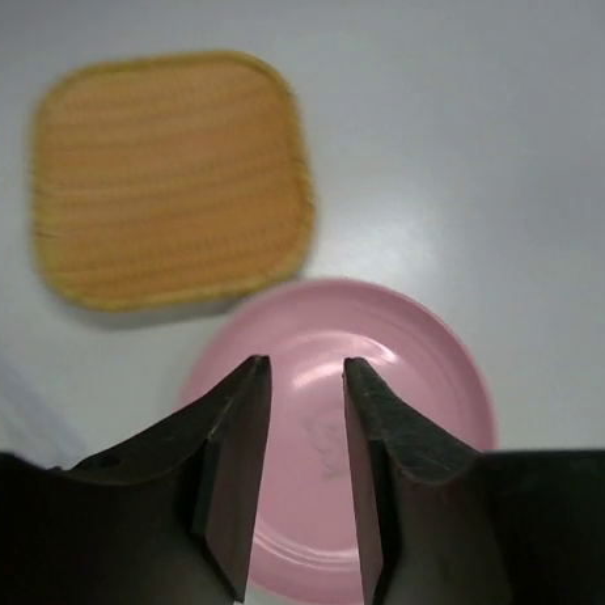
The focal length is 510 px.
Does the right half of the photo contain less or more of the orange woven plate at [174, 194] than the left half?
Less

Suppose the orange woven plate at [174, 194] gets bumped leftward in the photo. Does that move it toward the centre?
No

